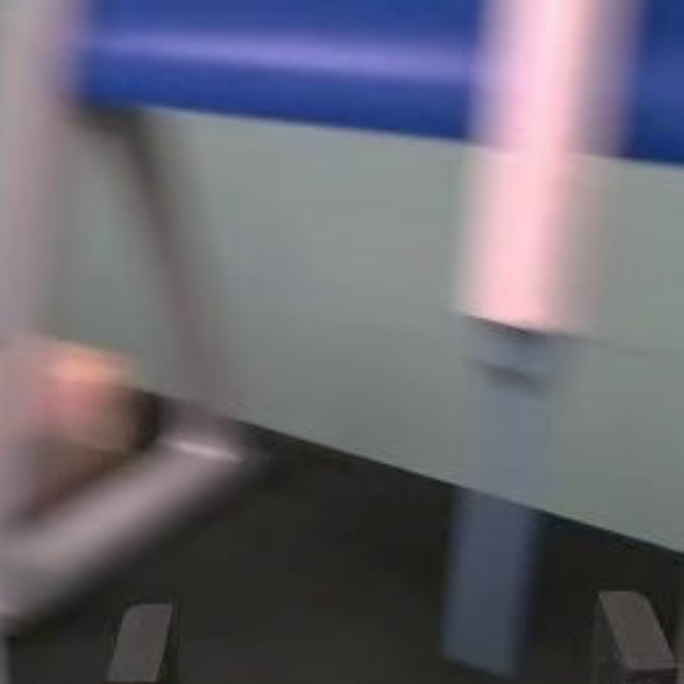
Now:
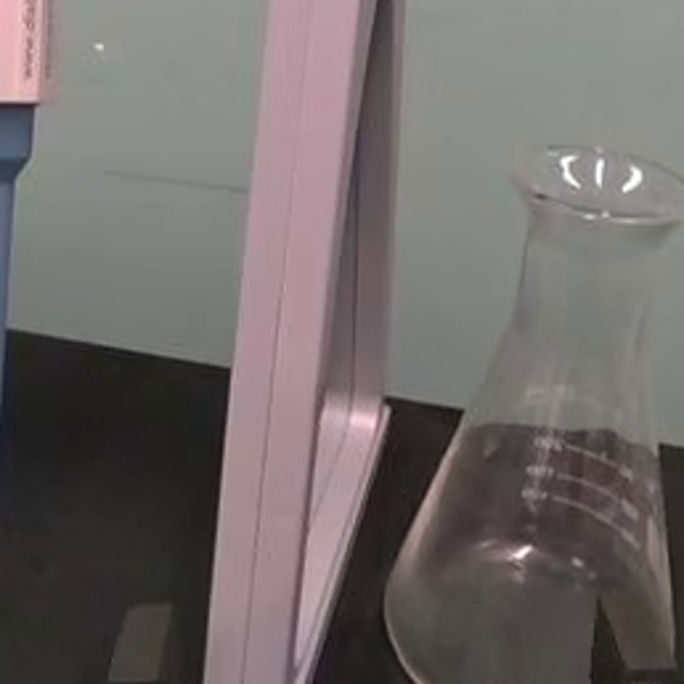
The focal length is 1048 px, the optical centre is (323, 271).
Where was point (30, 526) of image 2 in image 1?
[489, 683]
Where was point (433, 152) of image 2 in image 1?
out of view
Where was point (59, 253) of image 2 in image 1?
[482, 402]
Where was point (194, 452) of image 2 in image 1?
hidden
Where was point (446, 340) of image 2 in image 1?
out of view
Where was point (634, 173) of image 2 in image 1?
out of view
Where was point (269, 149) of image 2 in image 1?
out of view
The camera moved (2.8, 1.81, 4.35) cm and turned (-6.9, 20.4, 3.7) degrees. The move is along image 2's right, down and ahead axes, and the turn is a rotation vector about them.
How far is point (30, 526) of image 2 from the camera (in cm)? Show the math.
Same point in image 1: (489, 683)
Lens distortion: small
Without the rotation = (489, 683) rotated by (6.9, -20.4, -3.7) degrees = (134, 544)
Parallax in x = 134 - 30 = 104 px
Pixels from centre = 134 - 323 = -189 px
Depth = (focal length × move right - pixels from centre × move ahead) / parallax = (1048 × 2.8 - (-189) × 4.35) / 104 = (2934.4 - (-822.15)) / 104 = 3756.55 / 104 = 36.1 cm
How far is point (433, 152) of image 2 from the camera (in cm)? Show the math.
Same point in image 1: out of view, so can't triangulate
Estimated depth ≈ 66.2 cm
